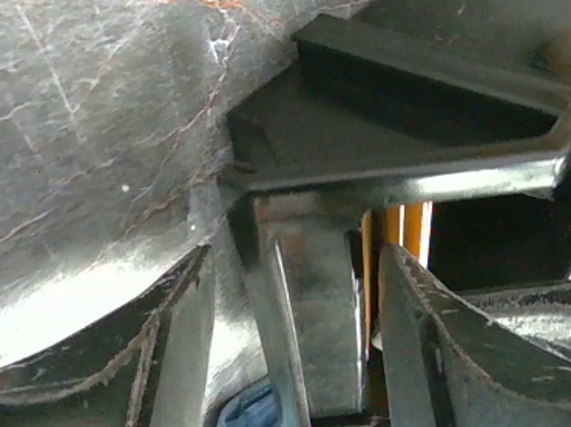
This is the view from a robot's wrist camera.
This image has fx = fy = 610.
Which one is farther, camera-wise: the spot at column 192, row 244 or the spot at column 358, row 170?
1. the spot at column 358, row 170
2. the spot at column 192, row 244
2. the spot at column 192, row 244
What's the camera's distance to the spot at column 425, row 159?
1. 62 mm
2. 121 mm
2. 121 mm
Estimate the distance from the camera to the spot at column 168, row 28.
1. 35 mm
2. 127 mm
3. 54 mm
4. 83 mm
2. 127 mm
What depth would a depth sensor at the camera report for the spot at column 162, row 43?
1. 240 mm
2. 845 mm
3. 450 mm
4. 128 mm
4. 128 mm
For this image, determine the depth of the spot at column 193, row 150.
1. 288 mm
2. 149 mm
2. 149 mm
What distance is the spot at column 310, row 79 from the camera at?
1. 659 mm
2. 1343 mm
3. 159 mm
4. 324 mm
3. 159 mm
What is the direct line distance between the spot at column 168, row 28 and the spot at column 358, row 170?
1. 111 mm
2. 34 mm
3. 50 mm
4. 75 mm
3. 50 mm
